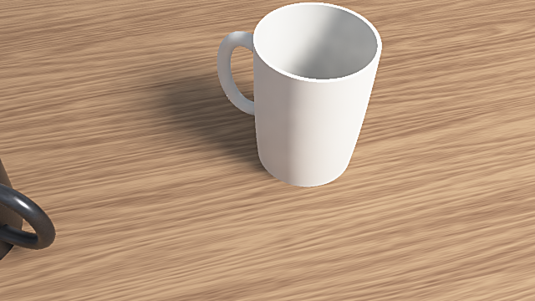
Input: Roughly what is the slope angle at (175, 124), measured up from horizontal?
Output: Approx. 0 degrees.
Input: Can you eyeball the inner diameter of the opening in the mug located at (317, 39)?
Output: Approx. 2.9 inches.
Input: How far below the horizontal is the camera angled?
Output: Approx. 50 degrees.
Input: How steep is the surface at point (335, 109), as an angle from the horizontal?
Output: Approx. 90 degrees.
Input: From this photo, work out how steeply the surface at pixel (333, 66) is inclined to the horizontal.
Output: Approx. 88 degrees.
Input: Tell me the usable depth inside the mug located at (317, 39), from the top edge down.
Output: Approx. 3.9 inches.
